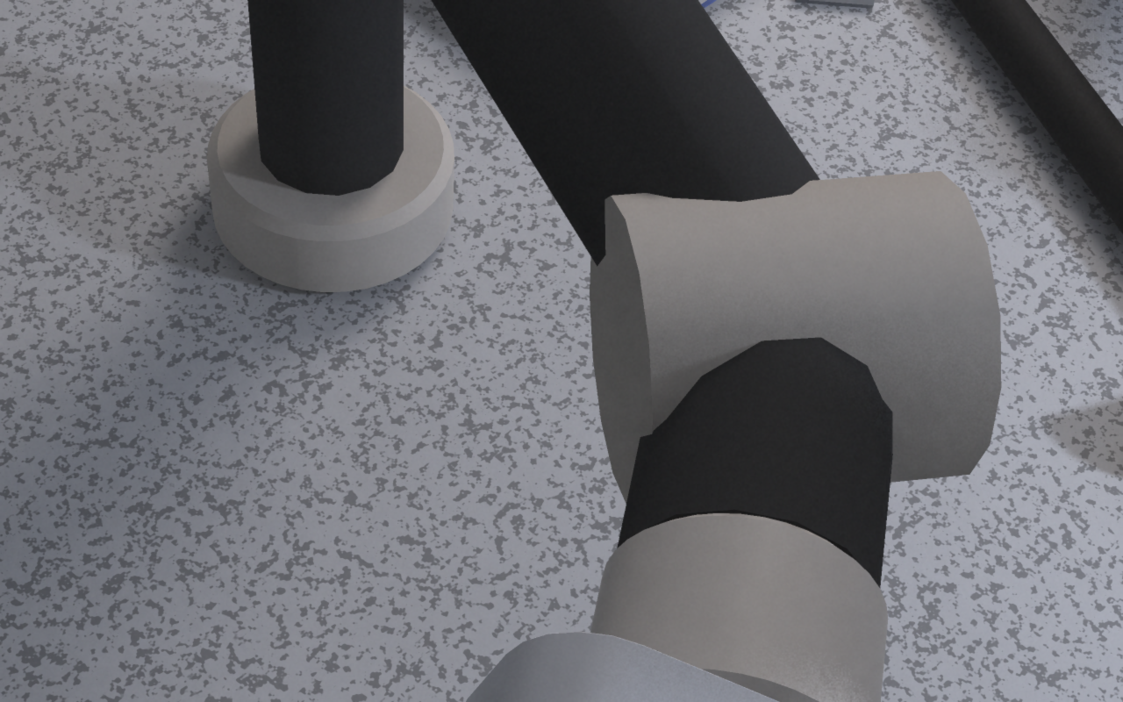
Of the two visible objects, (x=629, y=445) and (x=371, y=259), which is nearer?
(x=629, y=445)

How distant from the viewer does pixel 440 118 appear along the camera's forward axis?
2.401 feet

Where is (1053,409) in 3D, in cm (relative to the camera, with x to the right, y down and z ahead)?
(17.7, 2.1, 70.0)

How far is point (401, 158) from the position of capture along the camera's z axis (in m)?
0.71

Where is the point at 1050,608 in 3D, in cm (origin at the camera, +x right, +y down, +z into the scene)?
(16.2, 8.5, 64.5)

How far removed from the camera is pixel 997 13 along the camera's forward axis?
806 mm

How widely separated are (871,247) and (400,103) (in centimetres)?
31.9

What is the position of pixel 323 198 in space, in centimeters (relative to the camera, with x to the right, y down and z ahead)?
(-8.5, -5.5, 69.7)

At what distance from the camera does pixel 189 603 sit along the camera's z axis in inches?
24.62

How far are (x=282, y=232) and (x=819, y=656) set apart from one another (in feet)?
1.25

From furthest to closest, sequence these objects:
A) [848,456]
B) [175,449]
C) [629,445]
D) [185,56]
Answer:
[185,56], [175,449], [629,445], [848,456]

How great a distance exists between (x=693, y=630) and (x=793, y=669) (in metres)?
0.02

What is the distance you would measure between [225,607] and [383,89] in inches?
7.31

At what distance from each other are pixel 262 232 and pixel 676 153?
30.2cm

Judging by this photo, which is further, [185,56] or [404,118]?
[185,56]

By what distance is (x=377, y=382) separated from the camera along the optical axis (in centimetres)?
68.9

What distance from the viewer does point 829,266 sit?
1.322 feet

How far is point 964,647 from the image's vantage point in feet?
2.08

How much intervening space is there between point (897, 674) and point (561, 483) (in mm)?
129

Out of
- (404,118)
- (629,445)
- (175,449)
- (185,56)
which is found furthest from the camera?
(185,56)

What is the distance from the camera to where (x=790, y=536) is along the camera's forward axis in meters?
0.36

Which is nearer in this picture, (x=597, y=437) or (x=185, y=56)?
(x=597, y=437)

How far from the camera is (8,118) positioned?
76.3 cm
